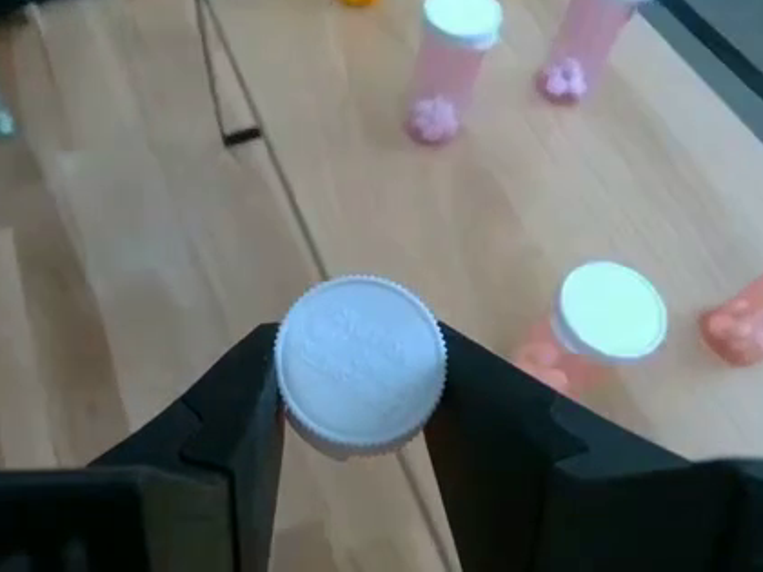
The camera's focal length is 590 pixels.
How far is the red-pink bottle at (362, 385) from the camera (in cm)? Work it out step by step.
Actual span ≈ 2.7 cm
Opposite edges: (350, 276), (371, 455)
Apparent span = √((371 − 350)² + (455 − 276)²) = 180 px
Depth = focal length × actual span / apparent span = 590 × 2.7 / 180 = 8.8 cm
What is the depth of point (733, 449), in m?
0.189
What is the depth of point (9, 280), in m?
0.383
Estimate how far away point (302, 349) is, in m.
0.091
